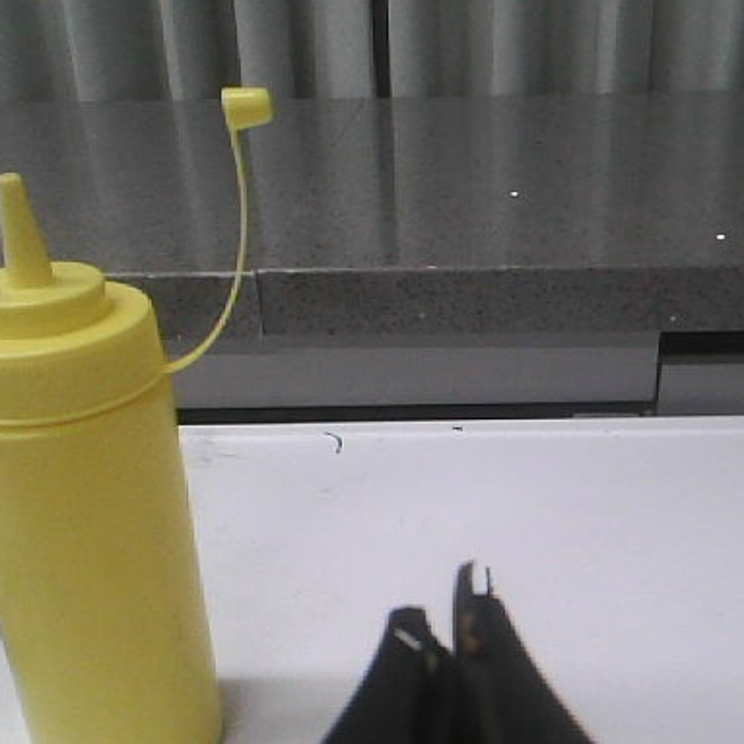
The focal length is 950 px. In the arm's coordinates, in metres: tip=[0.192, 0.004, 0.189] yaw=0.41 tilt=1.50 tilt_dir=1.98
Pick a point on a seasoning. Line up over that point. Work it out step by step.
Seasoning: pixel (78, 558)
Spot straight below the gripper: below the picture
Gap right in the picture ≈ -0.108 m
Gap up in the picture ≈ 0.136 m
Picture right, in the arm's axes = (cos(yaw), sin(yaw)) = (cos(0.41), sin(0.41)) = (0.917, 0.399)
Picture up, in the arm's axes = (-sin(yaw), cos(yaw)) = (-0.399, 0.917)
Move = gap right · picture right + gap up · picture up = -0.108 · (0.917, 0.399) + 0.136 · (-0.399, 0.917) = (-0.153, 0.082) m
New position = tip + move = (0.192, 0.004) + (-0.153, 0.082) = (0.039, 0.086) m
Length of the move = √((-0.153)² + 0.082²) = 0.174 m
Lined up before moving (within 0.02 m)? 0.174 ≥ 0.02, so no
